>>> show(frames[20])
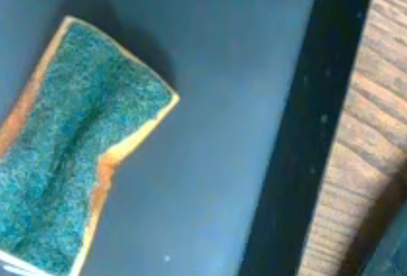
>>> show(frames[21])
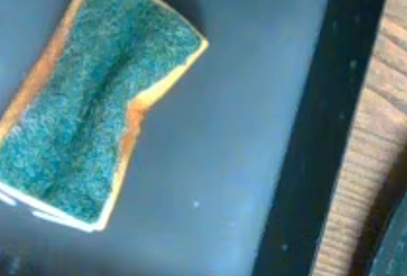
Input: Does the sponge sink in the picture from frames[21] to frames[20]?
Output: yes
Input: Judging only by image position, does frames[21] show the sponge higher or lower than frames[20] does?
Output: higher
